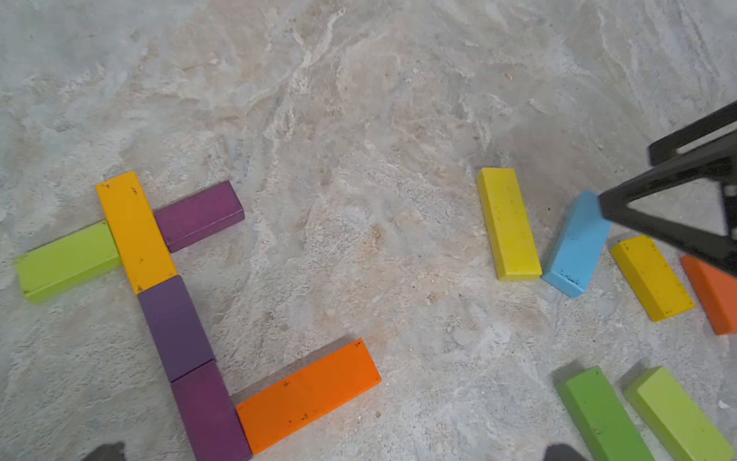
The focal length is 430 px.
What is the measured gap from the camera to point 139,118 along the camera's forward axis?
34.0 cm

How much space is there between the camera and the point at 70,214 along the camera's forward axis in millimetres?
299

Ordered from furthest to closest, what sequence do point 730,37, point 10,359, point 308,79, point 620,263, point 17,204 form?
point 730,37 > point 308,79 > point 620,263 > point 17,204 > point 10,359

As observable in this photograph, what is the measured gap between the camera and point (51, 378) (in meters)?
0.255

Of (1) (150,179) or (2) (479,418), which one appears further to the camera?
(1) (150,179)

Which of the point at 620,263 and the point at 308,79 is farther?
the point at 308,79

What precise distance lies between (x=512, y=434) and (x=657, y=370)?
0.349ft

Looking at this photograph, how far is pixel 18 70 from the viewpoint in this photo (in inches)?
13.46

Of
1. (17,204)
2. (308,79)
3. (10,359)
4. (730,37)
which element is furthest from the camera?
(730,37)

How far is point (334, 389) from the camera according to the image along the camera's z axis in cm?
26.7

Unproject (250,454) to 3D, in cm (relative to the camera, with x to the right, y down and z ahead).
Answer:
(-6.8, 11.8, 24.6)

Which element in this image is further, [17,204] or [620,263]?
[620,263]

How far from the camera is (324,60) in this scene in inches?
15.65

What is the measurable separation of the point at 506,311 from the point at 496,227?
0.058 meters

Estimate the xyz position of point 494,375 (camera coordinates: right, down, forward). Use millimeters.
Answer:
(82, 90, 301)

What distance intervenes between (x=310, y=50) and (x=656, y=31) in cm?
37.6

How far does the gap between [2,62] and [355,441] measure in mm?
405

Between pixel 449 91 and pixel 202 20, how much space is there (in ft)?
0.798

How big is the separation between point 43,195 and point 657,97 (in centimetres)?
54.6

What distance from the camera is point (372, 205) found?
13.40 inches

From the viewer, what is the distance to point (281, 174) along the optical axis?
33.9cm

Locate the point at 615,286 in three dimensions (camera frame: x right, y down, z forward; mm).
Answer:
(185, 39, 345)

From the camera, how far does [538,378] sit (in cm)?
30.5
